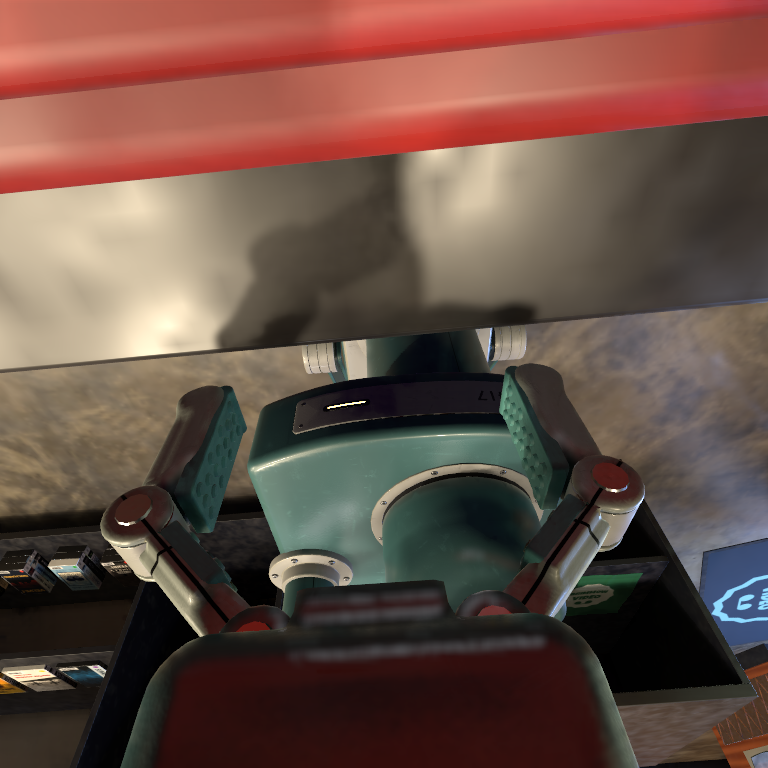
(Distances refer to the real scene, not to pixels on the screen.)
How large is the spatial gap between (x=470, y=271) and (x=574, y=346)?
136.1 centimetres

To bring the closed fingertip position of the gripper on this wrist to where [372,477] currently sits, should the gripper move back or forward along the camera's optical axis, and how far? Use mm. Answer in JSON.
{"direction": "forward", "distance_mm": 265}

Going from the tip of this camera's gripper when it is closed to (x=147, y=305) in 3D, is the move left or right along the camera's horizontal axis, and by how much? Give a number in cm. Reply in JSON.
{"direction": "left", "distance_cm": 5.5}

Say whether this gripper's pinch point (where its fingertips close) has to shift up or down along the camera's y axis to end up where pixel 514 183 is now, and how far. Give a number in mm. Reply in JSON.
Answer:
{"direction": "up", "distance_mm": 46}

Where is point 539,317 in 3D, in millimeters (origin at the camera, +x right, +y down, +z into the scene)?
(41, -17, 117)

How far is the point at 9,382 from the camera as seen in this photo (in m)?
1.348

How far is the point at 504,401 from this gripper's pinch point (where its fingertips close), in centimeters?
3.5

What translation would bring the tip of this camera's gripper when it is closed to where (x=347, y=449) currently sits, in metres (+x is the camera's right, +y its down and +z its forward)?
(-0.026, 0.050, 0.240)

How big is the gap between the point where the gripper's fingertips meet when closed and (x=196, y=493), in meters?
0.049

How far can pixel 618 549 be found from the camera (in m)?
1.747

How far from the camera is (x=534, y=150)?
9.1 cm

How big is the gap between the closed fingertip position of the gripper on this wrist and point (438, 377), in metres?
0.288

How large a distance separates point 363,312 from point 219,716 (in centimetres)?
8.6

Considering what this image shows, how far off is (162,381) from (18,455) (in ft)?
2.213

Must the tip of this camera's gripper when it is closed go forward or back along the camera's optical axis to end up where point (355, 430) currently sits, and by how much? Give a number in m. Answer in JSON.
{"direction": "forward", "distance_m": 0.240}

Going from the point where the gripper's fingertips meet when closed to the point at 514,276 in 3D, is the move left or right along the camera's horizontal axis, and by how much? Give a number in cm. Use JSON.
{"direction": "right", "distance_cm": 3.5}

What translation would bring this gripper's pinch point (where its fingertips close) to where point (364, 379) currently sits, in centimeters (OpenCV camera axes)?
(-1.4, -0.7, 28.8)

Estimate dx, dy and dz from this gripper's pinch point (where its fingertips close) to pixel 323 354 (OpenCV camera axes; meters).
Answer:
(-0.110, -0.058, 0.715)

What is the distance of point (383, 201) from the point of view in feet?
0.316

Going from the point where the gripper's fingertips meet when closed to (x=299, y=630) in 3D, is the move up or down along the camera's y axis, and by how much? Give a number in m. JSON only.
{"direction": "down", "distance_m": 0.029}
